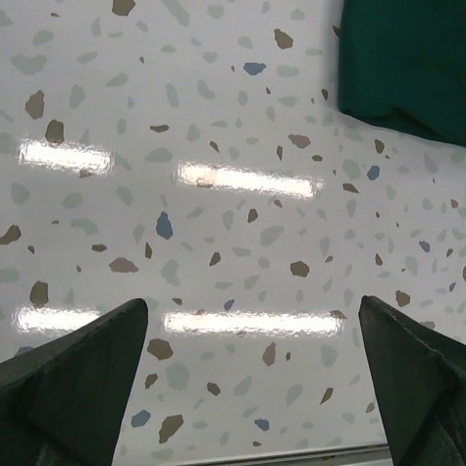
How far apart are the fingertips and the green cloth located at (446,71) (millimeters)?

323 millimetres.

